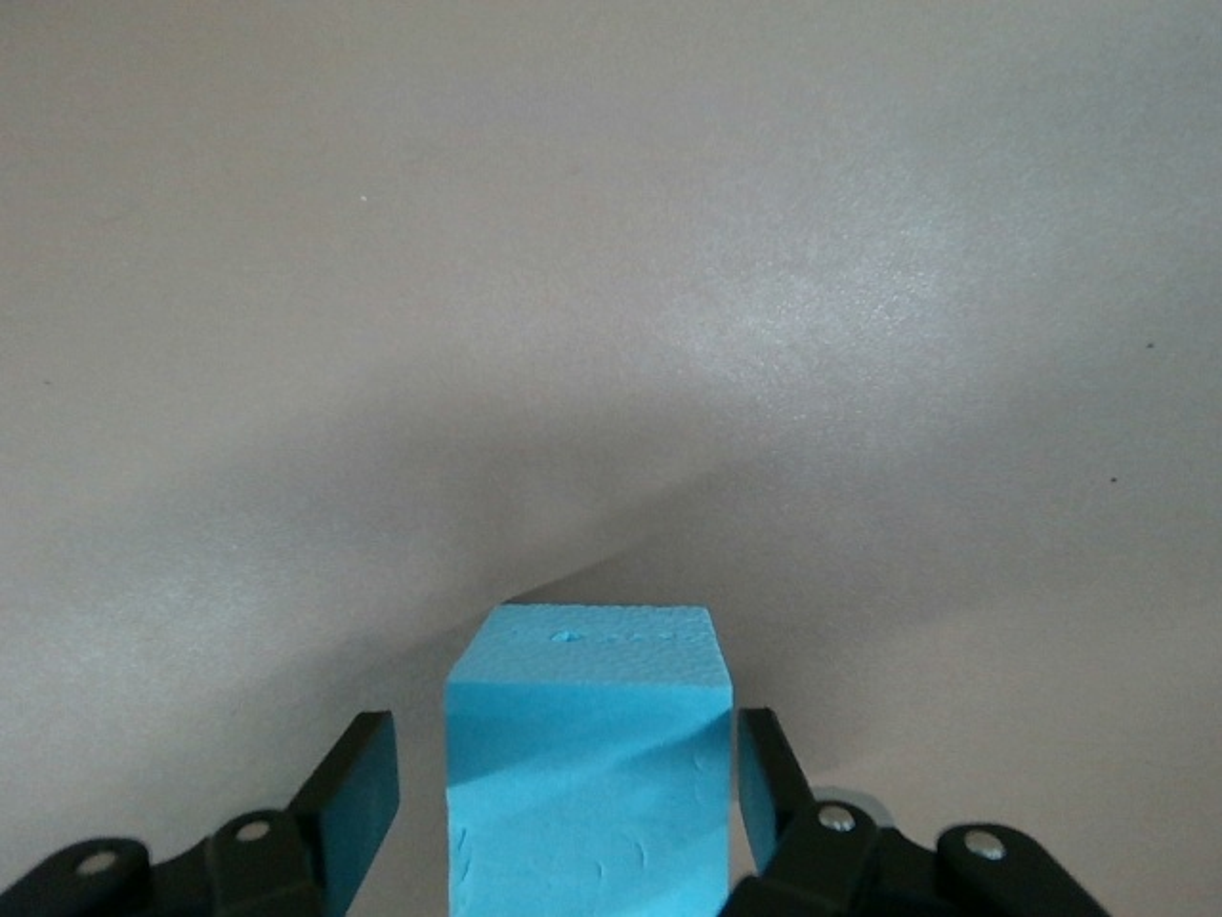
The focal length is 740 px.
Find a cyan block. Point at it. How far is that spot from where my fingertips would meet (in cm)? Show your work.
Where the fingertips would meet: at (566, 730), depth ≈ 16.4 cm
Cyan block: at (587, 715), depth ≈ 15.5 cm
Ahead = object depth - fingertip depth = 15.5 - 16.4 = -0.9 cm
Right of the fingertips ≈ 0.5 cm
Down from the fingertips ≈ -0.6 cm
Distance = √(ahead² + right² + down²) = √((-0.9)² + 0.5² + (-0.6)²) = 1.2 cm
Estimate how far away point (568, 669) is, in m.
0.164
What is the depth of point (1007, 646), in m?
0.204
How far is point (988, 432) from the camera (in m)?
0.200
